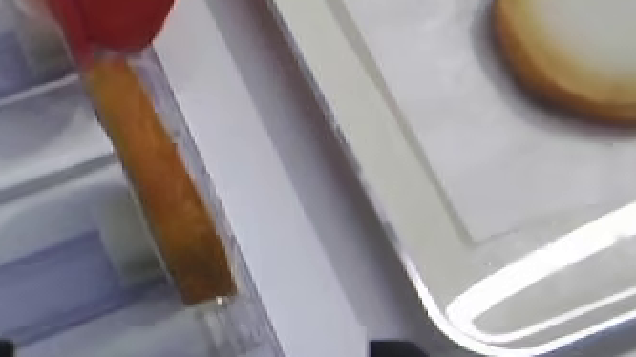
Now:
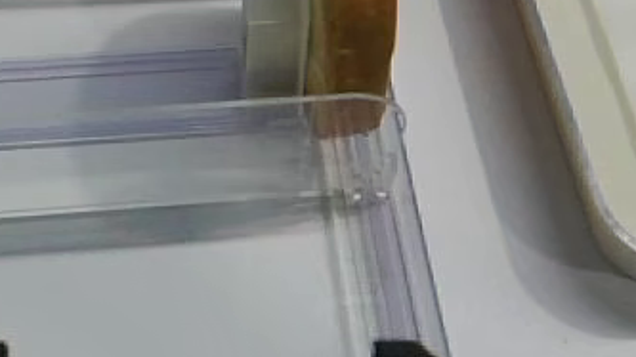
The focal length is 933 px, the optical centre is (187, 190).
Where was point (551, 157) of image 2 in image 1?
[391, 259]
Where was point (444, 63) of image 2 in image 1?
[282, 192]
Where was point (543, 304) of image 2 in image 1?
out of view
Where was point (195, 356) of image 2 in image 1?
out of view
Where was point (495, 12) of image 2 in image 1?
[314, 128]
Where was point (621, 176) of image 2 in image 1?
[451, 263]
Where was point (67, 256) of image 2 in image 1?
out of view
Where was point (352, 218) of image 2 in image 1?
out of view
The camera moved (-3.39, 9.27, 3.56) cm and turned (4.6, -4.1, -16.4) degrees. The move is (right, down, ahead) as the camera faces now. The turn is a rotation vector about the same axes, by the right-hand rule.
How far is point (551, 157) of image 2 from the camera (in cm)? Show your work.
Same point in image 1: (391, 259)
Lens distortion: small
Corrected for the turn = (391, 259) rotated by (-4.6, 4.1, 16.4) degrees = (424, 402)
Shift in y = 402 − 157 = 245 px
Pixels from centre = 402 − 190 = 212 px
Depth = (focal length × move down − pixels from centre × move ahead) / shift = (933 × 9.27 − 212 × 3.56) / 245 = (8648.91 − 754.72) / 245 = 7894.19 / 245 = 32.2 cm
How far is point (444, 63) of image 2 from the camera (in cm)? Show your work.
Same point in image 1: (282, 192)
Lens distortion: small
Corrected for the turn = (282, 192) rotated by (-4.6, 4.1, 16.4) degrees = (335, 303)
Shift in y = 303 − 63 = 240 px
Pixels from centre = 303 − 190 = 113 px
Depth = (focal length × move down − pixels from centre × move ahead) / shift = (933 × 9.27 − 113 × 3.56) / 240 = (8648.91 − 402.28) / 240 = 8246.63 / 240 = 34.4 cm
